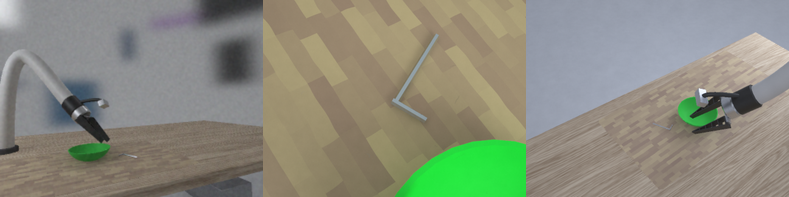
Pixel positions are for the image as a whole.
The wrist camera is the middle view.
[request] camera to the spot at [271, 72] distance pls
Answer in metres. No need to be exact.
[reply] 0.18 metres.
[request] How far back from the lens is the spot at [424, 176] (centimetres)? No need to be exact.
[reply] 14 centimetres.
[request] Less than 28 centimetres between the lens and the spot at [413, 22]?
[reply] Yes.
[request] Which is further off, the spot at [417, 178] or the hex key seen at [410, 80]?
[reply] The hex key seen at [410, 80].
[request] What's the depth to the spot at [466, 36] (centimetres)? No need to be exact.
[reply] 22 centimetres.
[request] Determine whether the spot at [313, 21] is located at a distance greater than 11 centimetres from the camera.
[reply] Yes.
